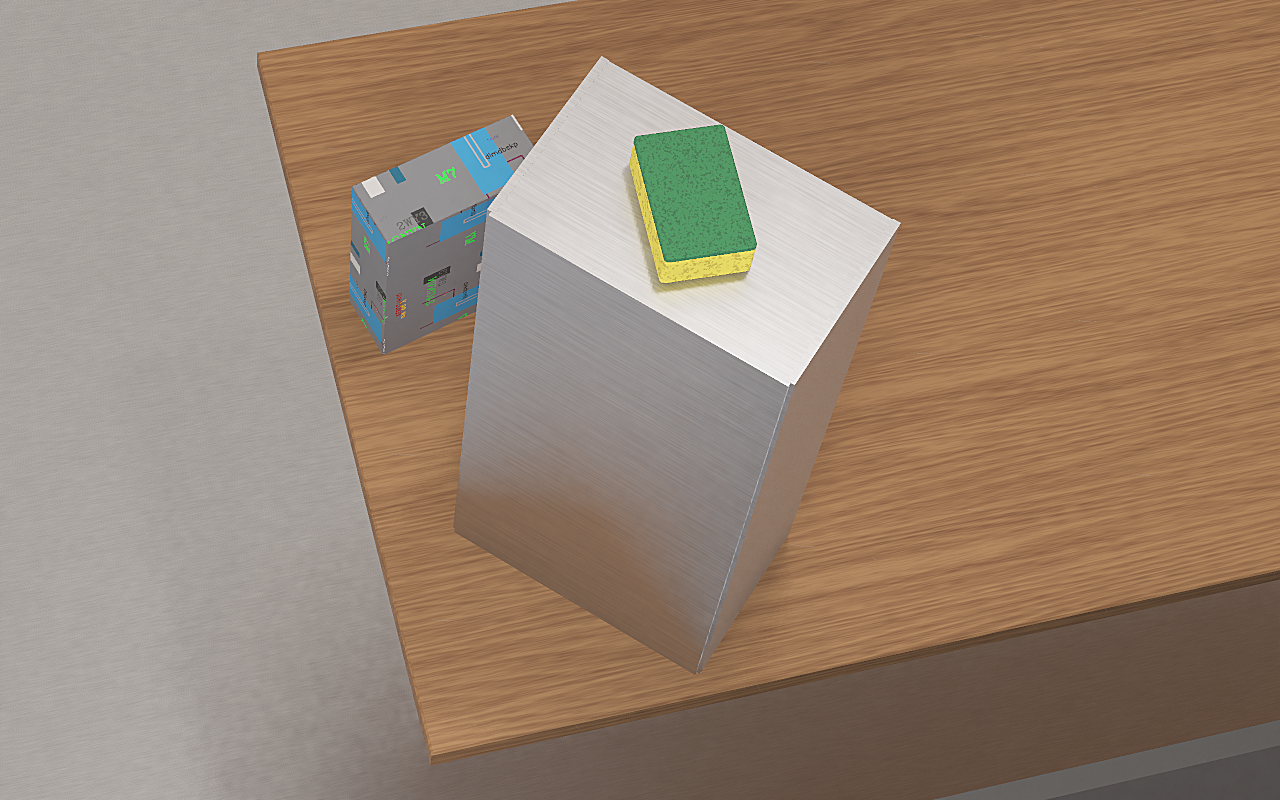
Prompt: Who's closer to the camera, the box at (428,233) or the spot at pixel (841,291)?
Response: the spot at pixel (841,291)

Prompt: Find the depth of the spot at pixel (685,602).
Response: about 8.1 ft

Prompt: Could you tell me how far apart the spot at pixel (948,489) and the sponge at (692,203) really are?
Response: about 2.2 ft

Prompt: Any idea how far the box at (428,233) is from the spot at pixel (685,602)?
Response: about 1.3 ft

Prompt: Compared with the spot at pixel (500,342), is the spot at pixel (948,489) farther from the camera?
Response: yes

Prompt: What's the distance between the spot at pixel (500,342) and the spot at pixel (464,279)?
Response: about 1.3 ft

